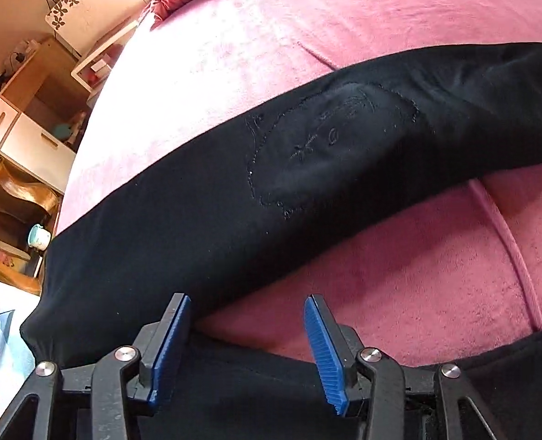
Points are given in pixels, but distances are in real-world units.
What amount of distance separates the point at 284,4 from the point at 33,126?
4.507 feet

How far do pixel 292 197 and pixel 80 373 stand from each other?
0.509ft

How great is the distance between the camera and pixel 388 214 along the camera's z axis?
18.3cm

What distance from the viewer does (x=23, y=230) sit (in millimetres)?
1101

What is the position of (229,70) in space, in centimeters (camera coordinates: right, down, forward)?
(-5.5, -21.3, 35.6)

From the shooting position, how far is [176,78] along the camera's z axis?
41.3 cm

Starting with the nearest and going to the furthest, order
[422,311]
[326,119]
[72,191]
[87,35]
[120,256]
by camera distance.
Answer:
1. [422,311]
2. [326,119]
3. [120,256]
4. [72,191]
5. [87,35]

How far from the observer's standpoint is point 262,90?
305mm

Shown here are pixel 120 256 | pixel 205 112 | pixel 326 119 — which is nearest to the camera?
pixel 326 119

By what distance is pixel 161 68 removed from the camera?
1.542ft

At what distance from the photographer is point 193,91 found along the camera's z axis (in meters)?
0.367

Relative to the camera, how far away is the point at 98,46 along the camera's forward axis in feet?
3.692

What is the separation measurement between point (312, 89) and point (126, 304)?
251 mm

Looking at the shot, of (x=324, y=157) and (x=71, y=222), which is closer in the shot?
(x=324, y=157)

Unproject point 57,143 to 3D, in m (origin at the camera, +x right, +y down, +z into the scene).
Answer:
(-1.132, -0.419, 1.147)

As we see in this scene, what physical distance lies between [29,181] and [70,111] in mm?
953

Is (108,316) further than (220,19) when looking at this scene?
No

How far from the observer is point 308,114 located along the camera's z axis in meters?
0.213

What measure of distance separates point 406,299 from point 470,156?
4.12 inches

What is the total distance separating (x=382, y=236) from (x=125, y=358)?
0.575 ft

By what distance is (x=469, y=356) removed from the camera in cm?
13.4

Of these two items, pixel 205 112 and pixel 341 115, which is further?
pixel 205 112

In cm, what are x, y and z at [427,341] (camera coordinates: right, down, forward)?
(10.3, 7.7, 15.0)
